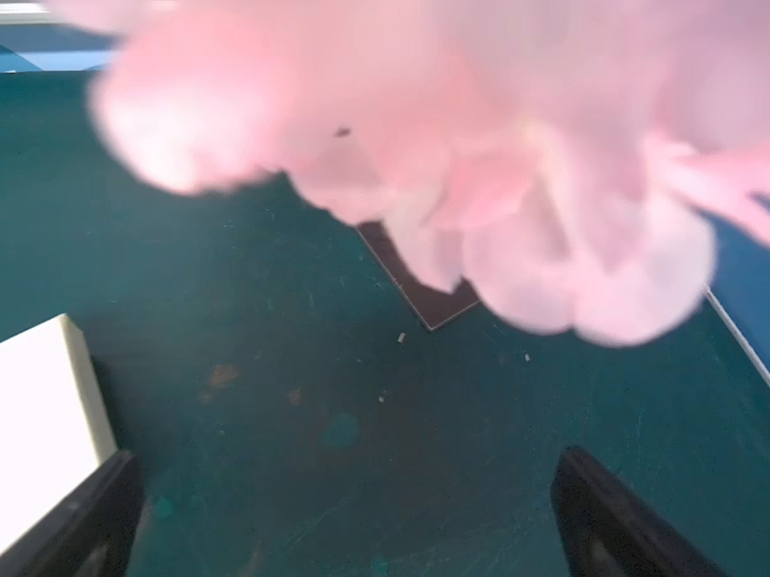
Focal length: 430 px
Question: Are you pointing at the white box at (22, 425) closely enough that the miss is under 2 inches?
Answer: No.

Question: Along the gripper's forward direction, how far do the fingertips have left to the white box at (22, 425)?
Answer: 2.7 inches.

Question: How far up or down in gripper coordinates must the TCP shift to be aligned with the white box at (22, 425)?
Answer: 2.3 inches down.

